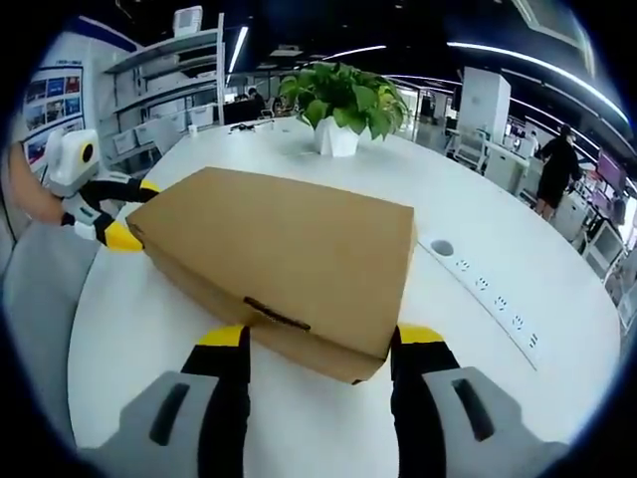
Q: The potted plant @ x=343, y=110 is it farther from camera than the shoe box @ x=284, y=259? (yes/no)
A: yes
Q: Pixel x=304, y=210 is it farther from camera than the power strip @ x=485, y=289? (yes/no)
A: no
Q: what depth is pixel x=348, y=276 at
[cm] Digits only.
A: 12
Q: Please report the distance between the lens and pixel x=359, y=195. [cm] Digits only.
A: 20
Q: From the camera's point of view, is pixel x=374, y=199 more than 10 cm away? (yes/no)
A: yes
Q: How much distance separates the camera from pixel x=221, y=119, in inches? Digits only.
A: 69
